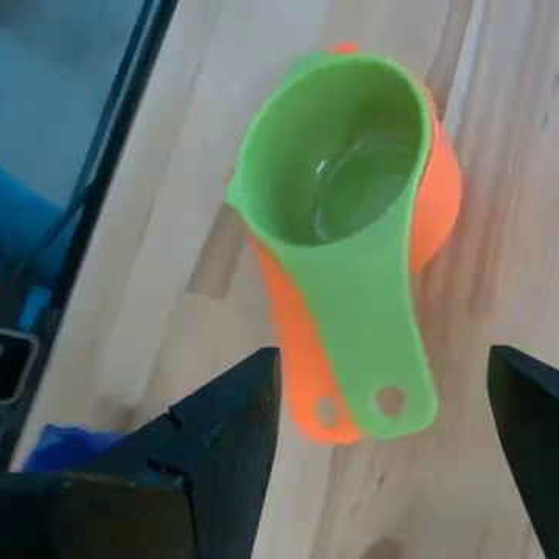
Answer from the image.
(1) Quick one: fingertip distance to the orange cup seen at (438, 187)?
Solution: 92 millimetres.
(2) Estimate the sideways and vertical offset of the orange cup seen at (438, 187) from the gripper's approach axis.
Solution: Right: 24 millimetres, up: 24 millimetres.
